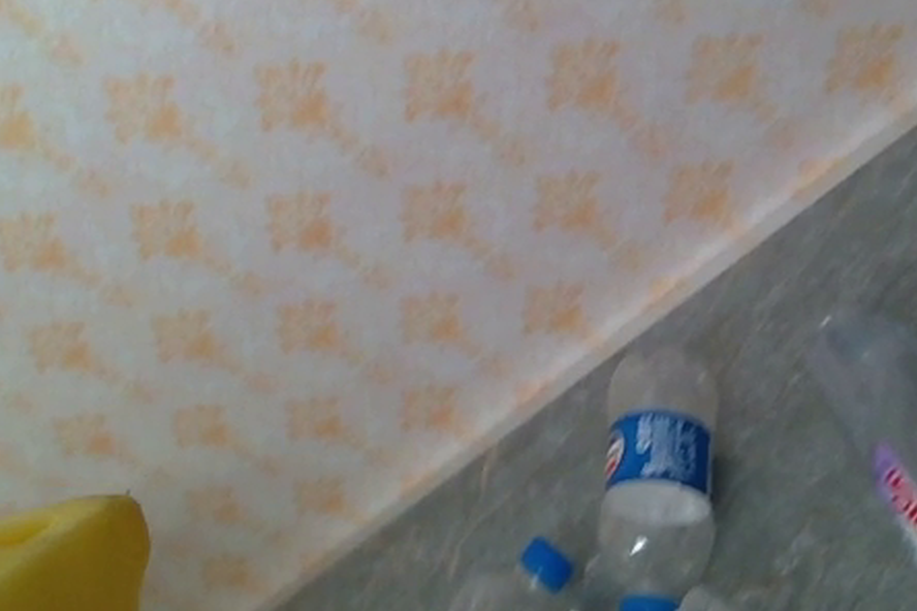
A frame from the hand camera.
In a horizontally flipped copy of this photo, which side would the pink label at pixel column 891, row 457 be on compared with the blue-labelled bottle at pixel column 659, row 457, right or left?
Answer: left
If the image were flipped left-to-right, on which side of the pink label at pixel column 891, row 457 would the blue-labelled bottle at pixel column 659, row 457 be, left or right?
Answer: right
